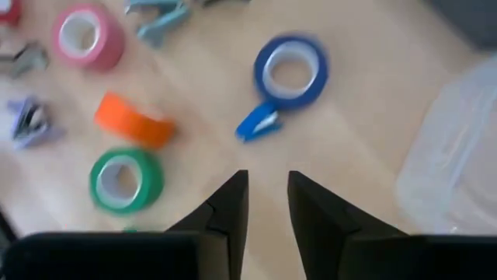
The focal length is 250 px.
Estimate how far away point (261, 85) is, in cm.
20.9
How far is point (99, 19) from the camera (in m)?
0.235
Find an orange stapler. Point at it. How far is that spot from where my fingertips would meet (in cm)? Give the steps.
Where the fingertips would meet: pixel (272, 183), depth ≈ 10.9 cm
Orange stapler: pixel (133, 122), depth ≈ 19.3 cm
Forward = object depth - fingertip depth = 19.3 - 10.9 = 8.4 cm
Right of the fingertips ≈ -9.8 cm
Down from the fingertips ≈ -3.2 cm
Straight-line distance = √(forward² + right² + down²) = √(8.4² + (-9.8)² + (-3.2)²) = 13.3 cm
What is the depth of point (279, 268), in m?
0.223
